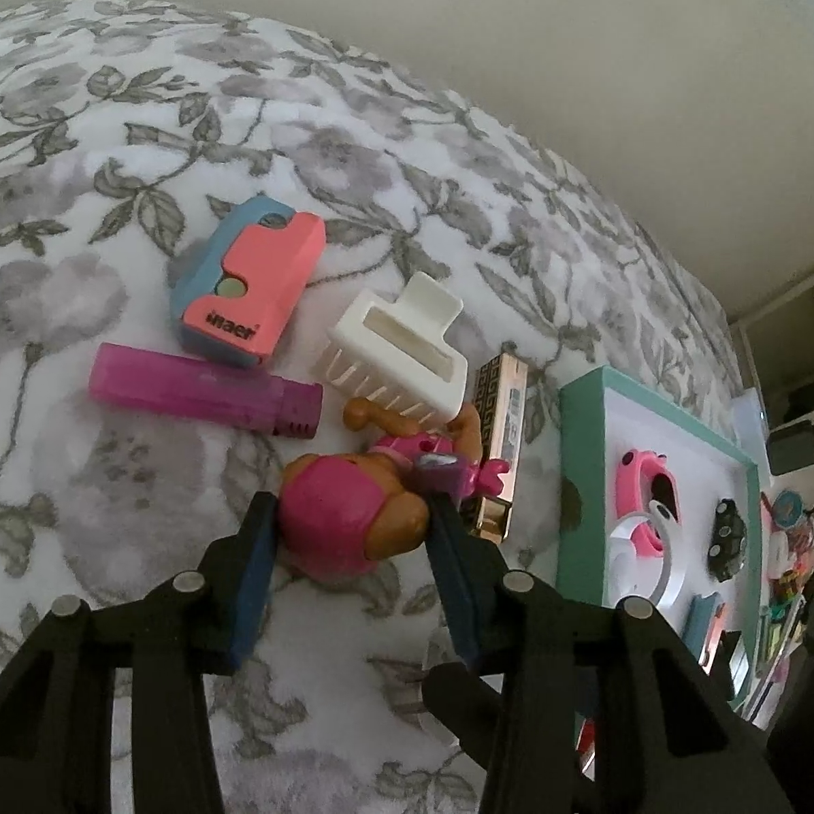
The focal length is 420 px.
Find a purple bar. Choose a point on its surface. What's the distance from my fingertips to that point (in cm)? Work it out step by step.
Where the fingertips would meet: pixel (347, 506), depth: about 13.1 cm
Purple bar: pixel (256, 400), depth: about 13.7 cm
Ahead = object depth - fingertip depth = 13.7 - 13.1 = 0.6 cm
Right of the fingertips: about -3.0 cm
Down from the fingertips: about -3.4 cm
Straight-line distance = sqrt(ahead^2 + right^2 + down^2) = sqrt(0.6^2 + (-3.0)^2 + (-3.4)^2) = 4.6 cm
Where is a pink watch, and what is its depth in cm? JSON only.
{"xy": [639, 465], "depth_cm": 19.0}
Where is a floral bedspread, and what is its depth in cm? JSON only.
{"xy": [71, 225], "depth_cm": 14.1}
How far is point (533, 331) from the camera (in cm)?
21.1
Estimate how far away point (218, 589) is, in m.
0.077
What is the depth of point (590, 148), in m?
0.342
